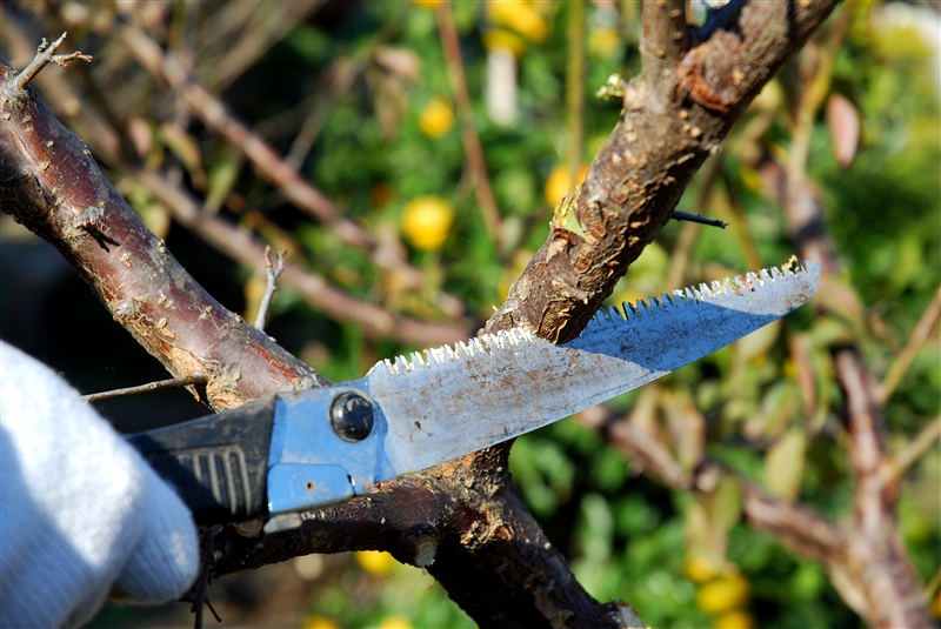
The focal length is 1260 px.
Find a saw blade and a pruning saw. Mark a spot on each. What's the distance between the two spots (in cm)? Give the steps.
Saw blade: at (565, 372), depth: about 47.5 cm
Pruning saw: at (448, 403), depth: about 46.3 cm
Difference in the image plane: about 4.5 cm
Depth difference = 47.5 - 46.3 = 1.2 cm
Total distance = sqrt(difference in the image plane^2 + depth difference^2) = sqrt(4.5^2 + 1.2^2) = 4.7 cm
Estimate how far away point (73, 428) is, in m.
0.399
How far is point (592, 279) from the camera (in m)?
0.442
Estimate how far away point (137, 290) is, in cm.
48.3
